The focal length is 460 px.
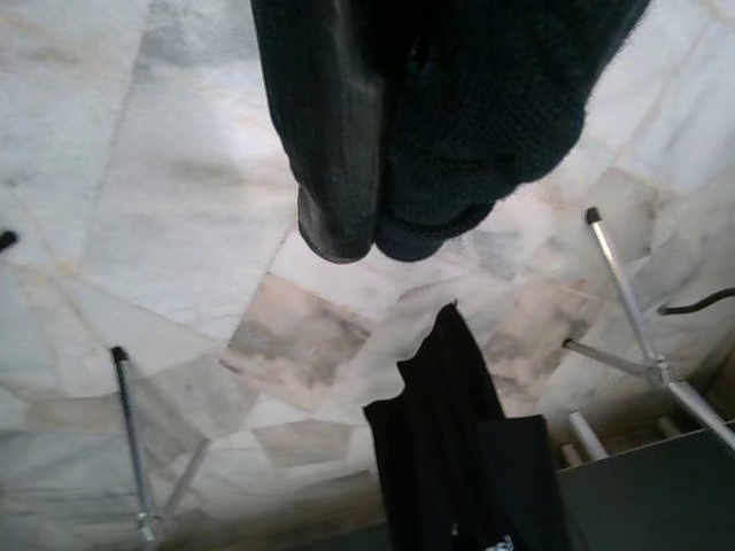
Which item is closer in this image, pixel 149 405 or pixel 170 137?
pixel 170 137

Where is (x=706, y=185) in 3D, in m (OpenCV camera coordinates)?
(0.761, -0.224, 1.018)

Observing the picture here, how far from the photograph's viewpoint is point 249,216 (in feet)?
2.703

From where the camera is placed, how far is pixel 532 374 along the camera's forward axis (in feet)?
4.486

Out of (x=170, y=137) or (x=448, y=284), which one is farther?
(x=448, y=284)

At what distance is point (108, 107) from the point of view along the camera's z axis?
66.4 centimetres

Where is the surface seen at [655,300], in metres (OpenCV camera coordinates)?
(0.794, 0.043, 1.257)

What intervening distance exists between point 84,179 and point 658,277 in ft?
4.318

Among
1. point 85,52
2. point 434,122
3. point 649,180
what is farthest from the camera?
point 649,180

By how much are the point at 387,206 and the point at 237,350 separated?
100.9 centimetres

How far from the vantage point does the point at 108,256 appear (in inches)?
32.11

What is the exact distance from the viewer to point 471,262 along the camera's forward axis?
3.310 feet

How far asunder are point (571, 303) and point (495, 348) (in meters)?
0.228

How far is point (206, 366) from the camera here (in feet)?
3.397

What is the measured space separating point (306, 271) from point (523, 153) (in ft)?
2.876

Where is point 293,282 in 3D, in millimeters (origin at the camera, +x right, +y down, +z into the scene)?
(-154, -3, 935)

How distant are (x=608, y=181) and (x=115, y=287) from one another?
1011 mm

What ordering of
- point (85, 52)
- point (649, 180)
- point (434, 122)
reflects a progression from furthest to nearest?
point (649, 180) > point (85, 52) > point (434, 122)

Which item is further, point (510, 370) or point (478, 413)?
point (510, 370)

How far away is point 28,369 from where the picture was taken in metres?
0.931

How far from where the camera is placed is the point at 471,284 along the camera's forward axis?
105.4 cm

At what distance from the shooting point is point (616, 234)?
1056 millimetres

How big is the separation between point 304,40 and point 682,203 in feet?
4.026
